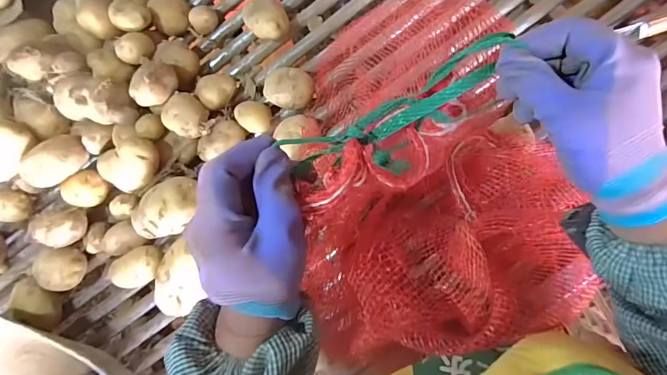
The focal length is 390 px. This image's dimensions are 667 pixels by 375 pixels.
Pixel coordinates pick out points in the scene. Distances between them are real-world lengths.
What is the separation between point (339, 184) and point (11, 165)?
19.72 inches

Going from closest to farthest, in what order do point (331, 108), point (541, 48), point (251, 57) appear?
point (541, 48) → point (331, 108) → point (251, 57)

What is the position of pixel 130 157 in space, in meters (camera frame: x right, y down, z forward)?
(-0.237, -0.037, 0.483)

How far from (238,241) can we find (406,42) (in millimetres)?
369

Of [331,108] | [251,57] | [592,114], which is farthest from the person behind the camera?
[251,57]

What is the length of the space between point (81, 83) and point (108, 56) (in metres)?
0.05

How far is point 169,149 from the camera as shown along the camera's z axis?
51.5 centimetres

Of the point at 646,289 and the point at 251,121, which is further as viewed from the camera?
the point at 251,121

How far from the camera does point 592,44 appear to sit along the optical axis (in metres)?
0.21

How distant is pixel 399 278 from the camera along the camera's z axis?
0.29 meters

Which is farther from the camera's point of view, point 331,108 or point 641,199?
point 331,108

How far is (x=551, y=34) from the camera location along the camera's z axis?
0.735 ft

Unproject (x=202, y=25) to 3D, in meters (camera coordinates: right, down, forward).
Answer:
(-0.177, -0.222, 0.540)

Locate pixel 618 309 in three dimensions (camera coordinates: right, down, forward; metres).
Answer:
(0.194, 0.083, 0.250)

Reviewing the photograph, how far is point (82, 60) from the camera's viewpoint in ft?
1.72

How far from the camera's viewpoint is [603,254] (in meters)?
0.25

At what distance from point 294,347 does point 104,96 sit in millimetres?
407

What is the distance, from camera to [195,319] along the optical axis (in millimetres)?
289

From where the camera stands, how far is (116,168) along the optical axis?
0.50m

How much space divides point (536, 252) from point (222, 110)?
40.9 centimetres

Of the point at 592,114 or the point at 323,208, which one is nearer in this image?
the point at 592,114

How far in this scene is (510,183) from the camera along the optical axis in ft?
1.16

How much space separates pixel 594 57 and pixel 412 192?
9.33 inches
